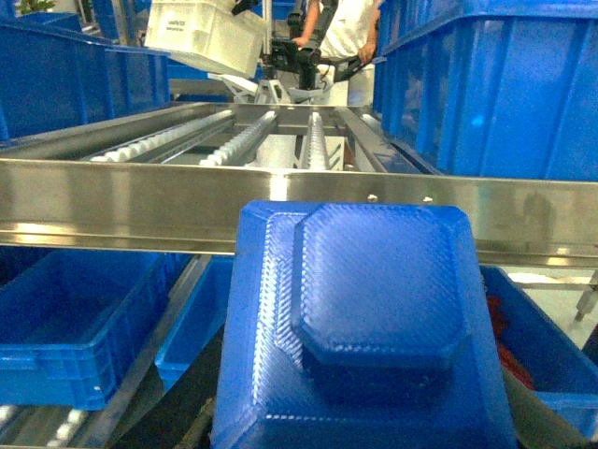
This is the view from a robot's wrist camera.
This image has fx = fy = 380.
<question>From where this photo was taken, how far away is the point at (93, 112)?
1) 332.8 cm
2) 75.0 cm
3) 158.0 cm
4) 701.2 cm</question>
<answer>2</answer>
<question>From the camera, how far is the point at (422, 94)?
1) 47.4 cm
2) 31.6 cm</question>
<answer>1</answer>
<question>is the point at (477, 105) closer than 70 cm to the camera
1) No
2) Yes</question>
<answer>2</answer>
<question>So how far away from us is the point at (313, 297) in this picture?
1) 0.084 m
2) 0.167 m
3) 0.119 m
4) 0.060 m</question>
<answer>4</answer>
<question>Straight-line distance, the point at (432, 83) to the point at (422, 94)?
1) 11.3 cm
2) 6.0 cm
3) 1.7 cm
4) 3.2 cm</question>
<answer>3</answer>
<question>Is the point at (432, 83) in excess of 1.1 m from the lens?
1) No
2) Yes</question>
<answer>1</answer>
